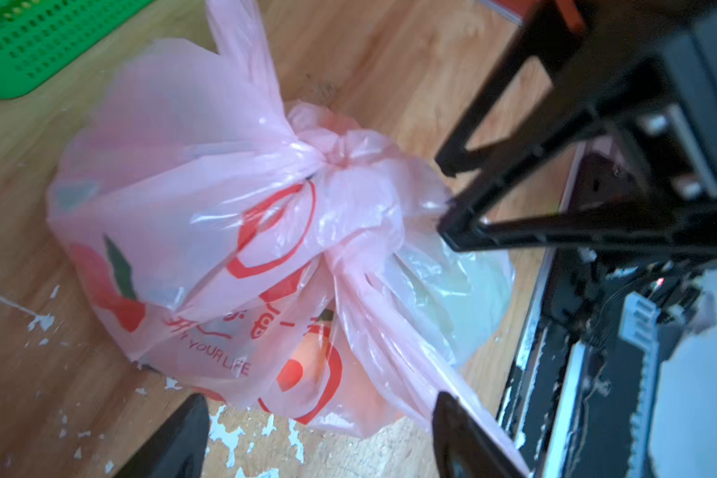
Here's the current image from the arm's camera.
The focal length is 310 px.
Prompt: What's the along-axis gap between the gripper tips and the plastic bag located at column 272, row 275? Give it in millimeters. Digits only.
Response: 58

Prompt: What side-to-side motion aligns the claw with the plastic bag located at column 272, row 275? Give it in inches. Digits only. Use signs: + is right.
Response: -0.8

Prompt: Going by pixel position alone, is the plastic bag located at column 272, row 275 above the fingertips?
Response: yes

